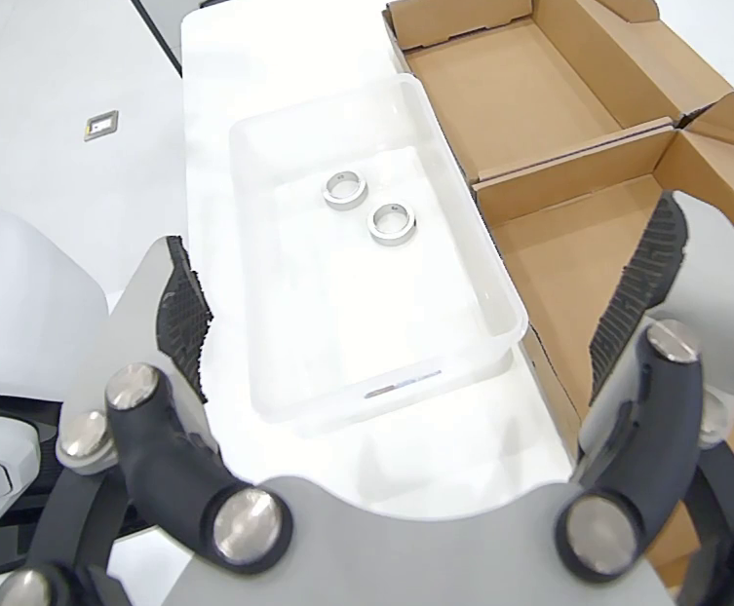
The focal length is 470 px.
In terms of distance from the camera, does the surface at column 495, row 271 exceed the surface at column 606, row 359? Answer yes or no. yes
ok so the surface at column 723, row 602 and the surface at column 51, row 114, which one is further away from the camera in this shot the surface at column 51, row 114
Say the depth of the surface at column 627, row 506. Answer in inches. 2.5 in
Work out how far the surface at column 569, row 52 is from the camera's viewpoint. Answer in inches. 20.8 in
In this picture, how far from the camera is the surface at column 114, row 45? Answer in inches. 71.4 in
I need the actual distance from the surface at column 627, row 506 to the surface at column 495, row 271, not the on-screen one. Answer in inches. 11.7 in
